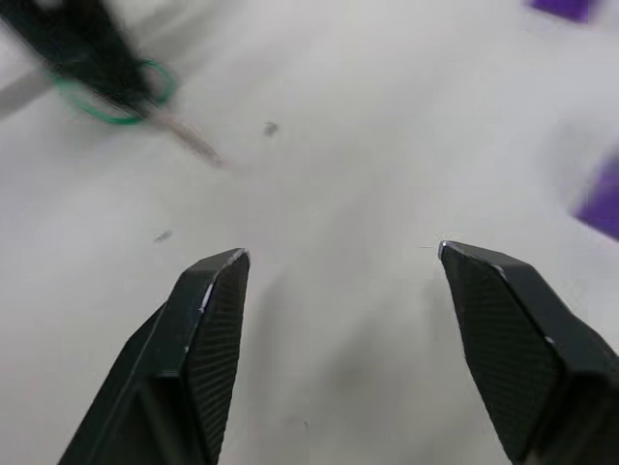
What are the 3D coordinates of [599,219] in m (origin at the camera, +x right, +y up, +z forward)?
(0.104, 0.004, 0.134)

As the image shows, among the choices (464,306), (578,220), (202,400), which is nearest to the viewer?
(202,400)

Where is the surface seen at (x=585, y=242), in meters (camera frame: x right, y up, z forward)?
(0.096, -0.005, 0.130)

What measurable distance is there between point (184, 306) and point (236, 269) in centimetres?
2.1

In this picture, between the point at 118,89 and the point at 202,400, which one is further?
the point at 118,89

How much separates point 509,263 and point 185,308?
0.063 meters

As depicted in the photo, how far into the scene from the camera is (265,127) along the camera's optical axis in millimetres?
160

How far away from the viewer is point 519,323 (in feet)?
0.214

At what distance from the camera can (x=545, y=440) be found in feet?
0.208

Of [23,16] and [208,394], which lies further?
[23,16]

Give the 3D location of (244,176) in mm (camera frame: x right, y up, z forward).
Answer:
(-26, 21, 148)

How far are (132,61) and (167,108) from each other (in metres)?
0.023

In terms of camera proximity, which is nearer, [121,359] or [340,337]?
[121,359]

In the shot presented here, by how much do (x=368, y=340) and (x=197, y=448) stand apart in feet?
0.192

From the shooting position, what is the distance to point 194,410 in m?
0.061

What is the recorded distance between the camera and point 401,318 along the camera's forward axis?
0.110 m

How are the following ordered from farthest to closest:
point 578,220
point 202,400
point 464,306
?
1. point 578,220
2. point 464,306
3. point 202,400

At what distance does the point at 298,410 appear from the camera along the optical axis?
99 millimetres

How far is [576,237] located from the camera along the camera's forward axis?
5.15 inches

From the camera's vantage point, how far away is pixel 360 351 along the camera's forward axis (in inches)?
4.26

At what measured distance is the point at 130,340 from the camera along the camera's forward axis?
0.216 ft

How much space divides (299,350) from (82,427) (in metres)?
0.061

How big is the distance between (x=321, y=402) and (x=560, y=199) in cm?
11.2
